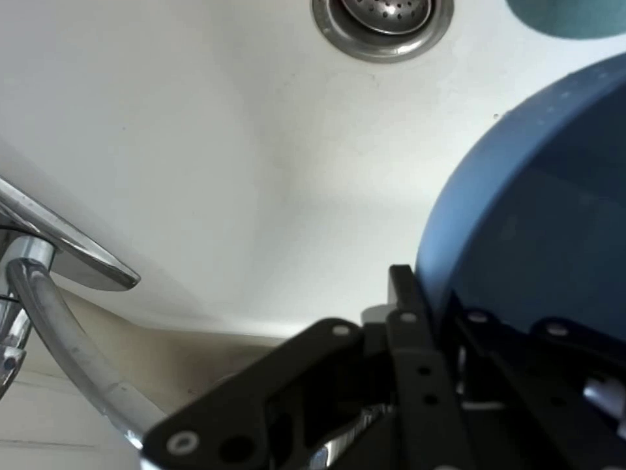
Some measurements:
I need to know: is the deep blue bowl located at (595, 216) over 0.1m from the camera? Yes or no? yes
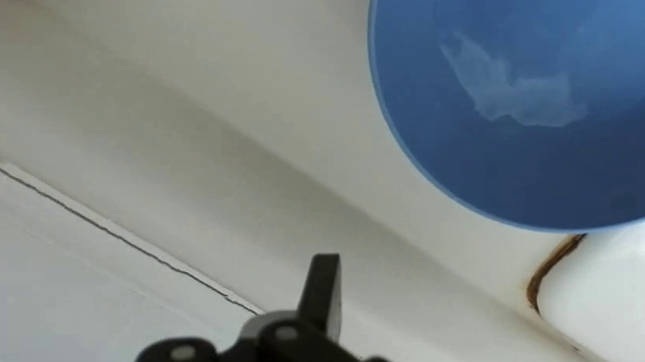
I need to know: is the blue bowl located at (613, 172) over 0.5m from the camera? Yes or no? no
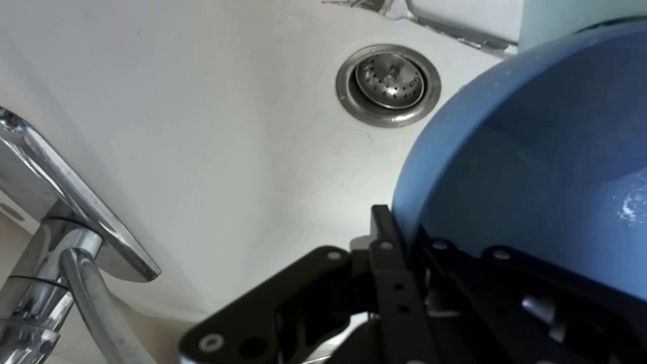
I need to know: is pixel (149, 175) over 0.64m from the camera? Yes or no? no
